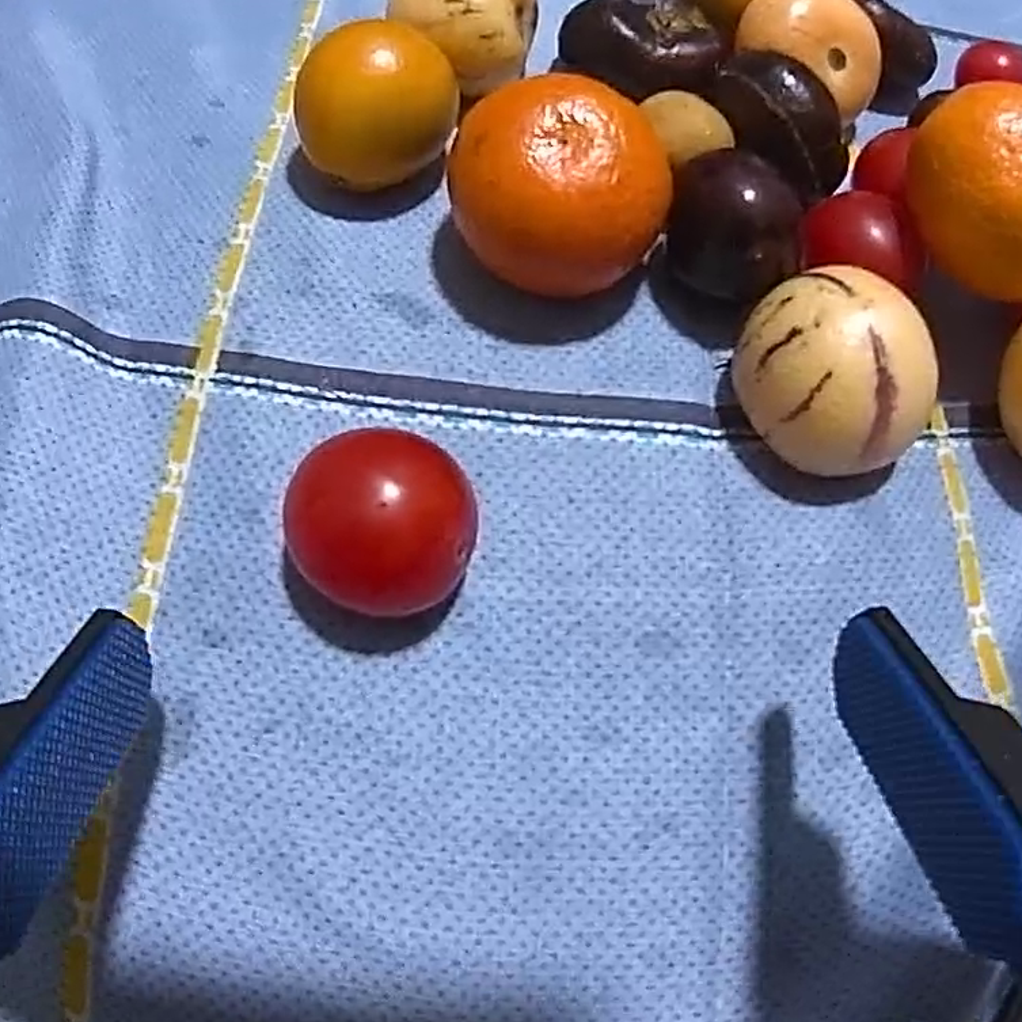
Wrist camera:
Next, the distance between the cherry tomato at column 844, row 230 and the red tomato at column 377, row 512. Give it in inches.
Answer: 4.6 inches
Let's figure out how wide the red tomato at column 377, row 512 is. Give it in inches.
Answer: 1.2 inches
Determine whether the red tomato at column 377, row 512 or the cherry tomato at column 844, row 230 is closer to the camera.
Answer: the red tomato
